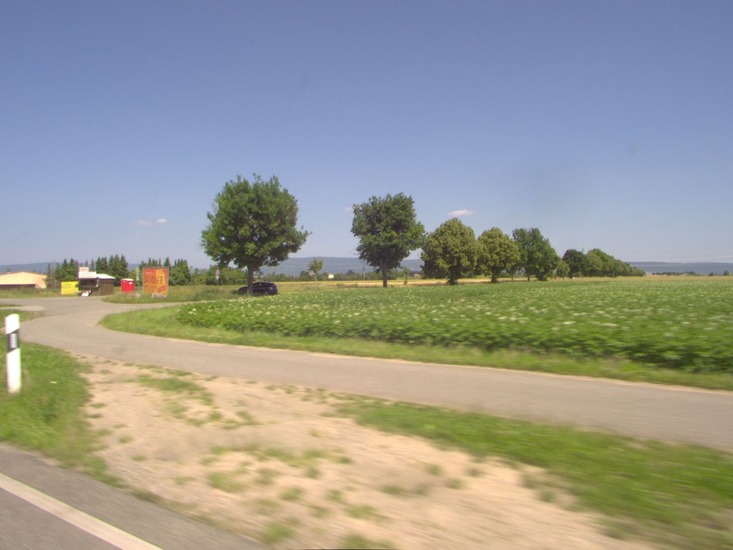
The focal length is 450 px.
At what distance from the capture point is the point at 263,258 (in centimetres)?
4459

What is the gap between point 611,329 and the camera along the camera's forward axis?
10.4 m

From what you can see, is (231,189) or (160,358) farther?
(231,189)

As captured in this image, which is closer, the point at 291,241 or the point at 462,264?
the point at 291,241

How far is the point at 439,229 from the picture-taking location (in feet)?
253

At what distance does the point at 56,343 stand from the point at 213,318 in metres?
5.00

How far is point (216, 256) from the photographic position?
41.6 metres

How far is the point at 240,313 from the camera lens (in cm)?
1610

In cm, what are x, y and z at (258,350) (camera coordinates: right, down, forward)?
(-264, 176, 1080)

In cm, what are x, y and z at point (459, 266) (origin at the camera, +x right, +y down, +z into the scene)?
(1583, -131, 7787)

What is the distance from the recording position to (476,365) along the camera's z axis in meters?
8.68

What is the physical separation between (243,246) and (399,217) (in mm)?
22749

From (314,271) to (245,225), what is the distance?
1834cm

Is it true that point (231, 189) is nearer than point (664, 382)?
No

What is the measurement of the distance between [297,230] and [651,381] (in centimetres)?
3943

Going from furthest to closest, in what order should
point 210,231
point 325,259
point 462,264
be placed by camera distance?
1. point 462,264
2. point 325,259
3. point 210,231

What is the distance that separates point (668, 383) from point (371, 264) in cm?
5637

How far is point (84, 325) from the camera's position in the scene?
59.3 ft

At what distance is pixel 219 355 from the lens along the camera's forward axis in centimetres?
991

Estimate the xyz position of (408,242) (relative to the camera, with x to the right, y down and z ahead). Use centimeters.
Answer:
(548, -418, 6028)

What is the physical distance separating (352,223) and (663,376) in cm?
5193

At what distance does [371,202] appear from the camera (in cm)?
6308

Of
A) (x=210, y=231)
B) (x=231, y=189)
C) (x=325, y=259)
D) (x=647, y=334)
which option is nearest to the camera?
(x=647, y=334)
